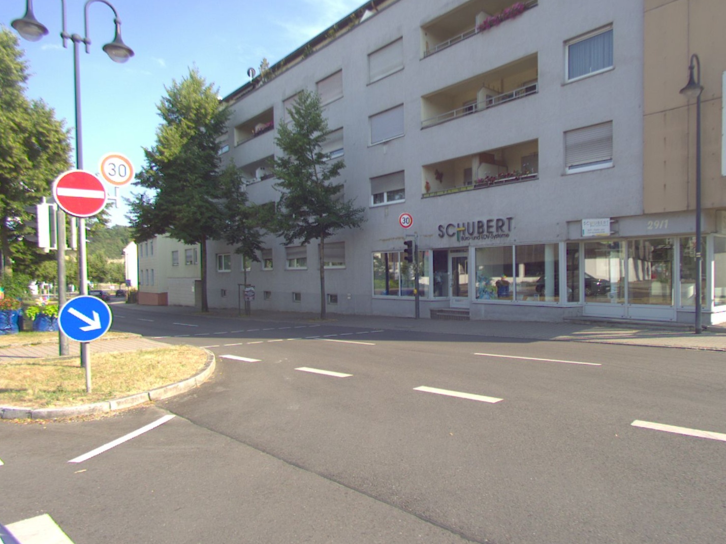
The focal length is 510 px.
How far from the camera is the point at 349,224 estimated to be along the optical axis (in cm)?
2242

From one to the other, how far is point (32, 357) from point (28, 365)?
2.69 metres

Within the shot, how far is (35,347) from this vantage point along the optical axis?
47.9 ft

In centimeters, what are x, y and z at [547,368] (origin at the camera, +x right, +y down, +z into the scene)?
(325, 164, 871)

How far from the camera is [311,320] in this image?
2348 centimetres

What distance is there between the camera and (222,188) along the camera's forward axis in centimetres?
3346

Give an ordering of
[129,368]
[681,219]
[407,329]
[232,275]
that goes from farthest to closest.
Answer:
[232,275] → [407,329] → [681,219] → [129,368]

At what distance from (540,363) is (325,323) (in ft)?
45.3

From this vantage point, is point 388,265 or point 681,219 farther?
point 388,265

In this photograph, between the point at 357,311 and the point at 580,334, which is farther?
the point at 357,311

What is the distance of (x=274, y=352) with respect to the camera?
12009 mm

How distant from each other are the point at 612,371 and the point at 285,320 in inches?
739

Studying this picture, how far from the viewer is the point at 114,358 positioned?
423 inches

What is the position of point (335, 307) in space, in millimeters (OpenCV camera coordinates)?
(-1383, 1764, 25820)

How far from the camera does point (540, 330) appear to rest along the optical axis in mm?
15044

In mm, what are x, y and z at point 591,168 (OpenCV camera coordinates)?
(6934, -3064, 15025)

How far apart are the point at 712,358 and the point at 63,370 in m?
12.0

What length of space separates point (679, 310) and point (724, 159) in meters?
4.06

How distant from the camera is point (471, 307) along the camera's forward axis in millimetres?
19603

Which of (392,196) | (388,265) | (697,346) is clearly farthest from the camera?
(388,265)

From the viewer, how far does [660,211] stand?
13.3m

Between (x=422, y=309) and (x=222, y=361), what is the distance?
37.2ft
